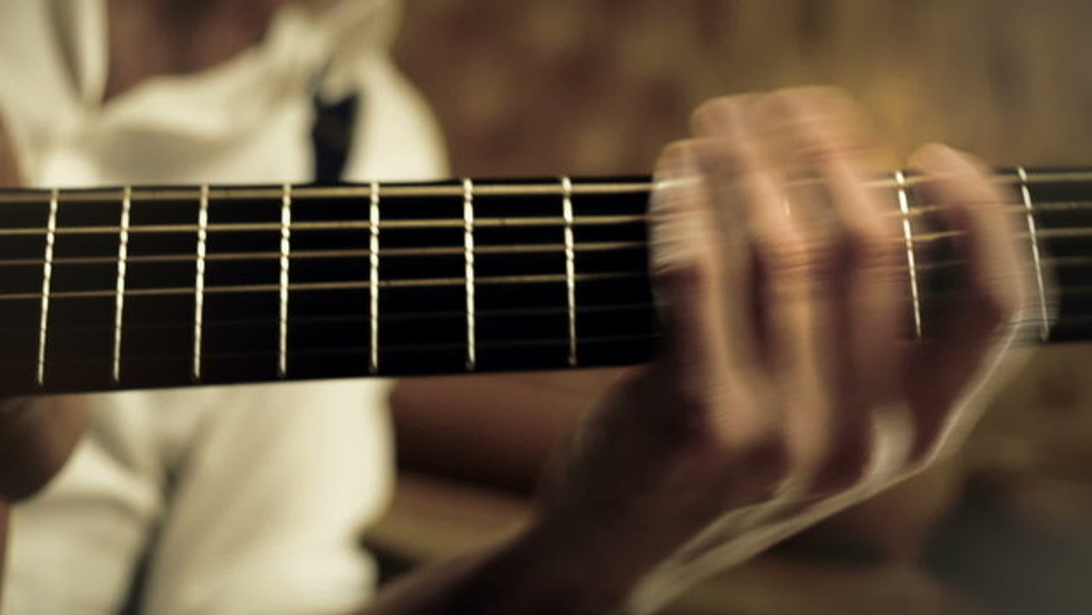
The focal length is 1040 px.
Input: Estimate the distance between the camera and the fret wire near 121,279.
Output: 0.271 meters
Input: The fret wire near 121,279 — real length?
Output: 0.052 meters
